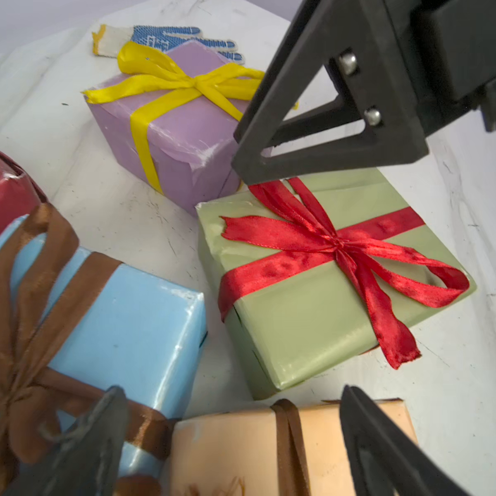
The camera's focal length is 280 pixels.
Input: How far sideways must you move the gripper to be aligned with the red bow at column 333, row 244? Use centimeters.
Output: From here, 6.7cm right.
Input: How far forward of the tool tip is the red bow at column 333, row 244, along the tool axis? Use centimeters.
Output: Around 11.2cm forward.
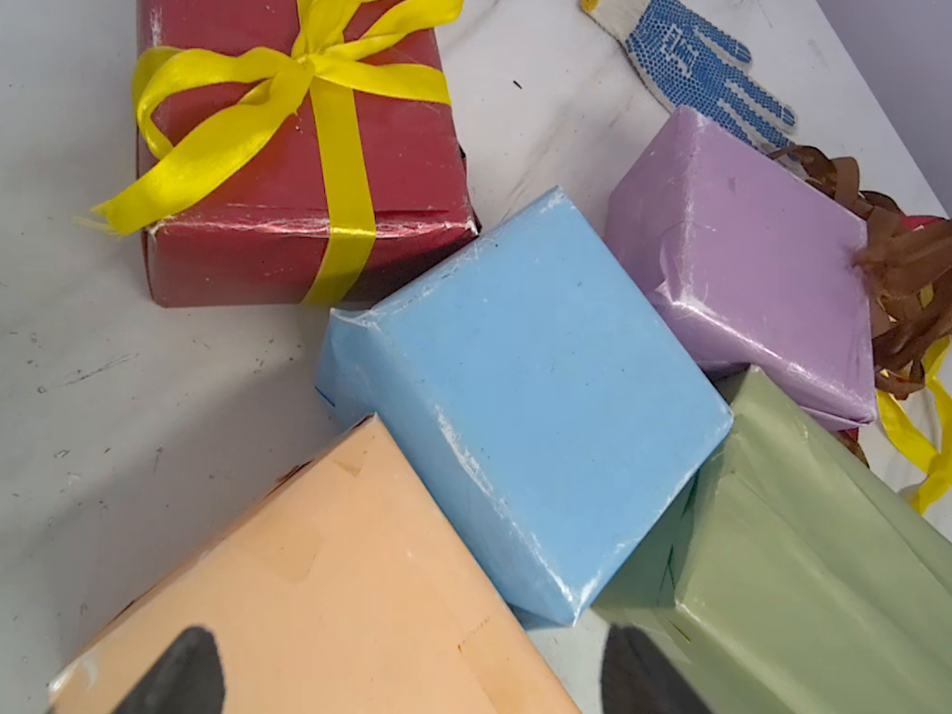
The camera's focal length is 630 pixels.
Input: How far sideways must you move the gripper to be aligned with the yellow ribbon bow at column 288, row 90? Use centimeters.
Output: From here, 5.3cm left.
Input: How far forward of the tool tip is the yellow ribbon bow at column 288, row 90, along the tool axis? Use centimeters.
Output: Around 19.5cm forward.
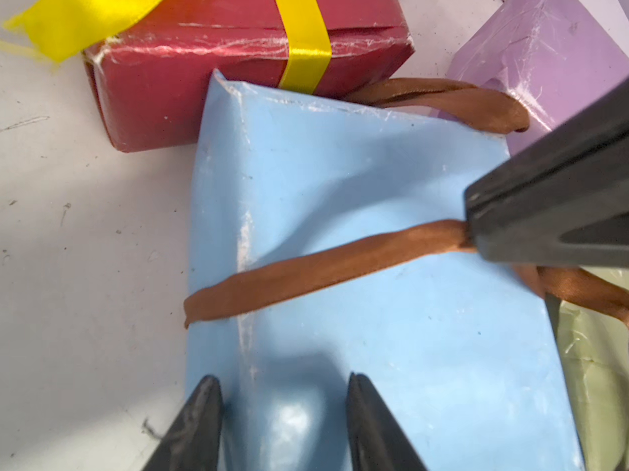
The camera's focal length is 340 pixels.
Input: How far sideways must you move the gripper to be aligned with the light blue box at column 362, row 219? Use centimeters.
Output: From here, 2.5cm right.
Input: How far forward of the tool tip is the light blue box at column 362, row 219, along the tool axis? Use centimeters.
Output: Around 3.6cm forward.
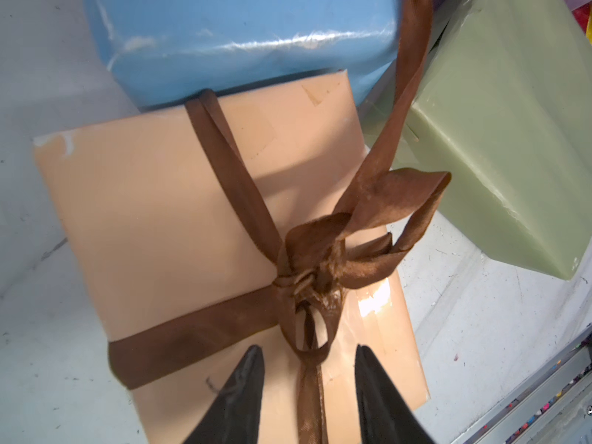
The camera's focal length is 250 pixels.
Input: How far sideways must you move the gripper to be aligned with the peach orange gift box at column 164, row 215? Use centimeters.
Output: From here, 5.9cm left.
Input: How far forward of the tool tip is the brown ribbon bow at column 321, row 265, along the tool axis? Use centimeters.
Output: Around 1.2cm forward.
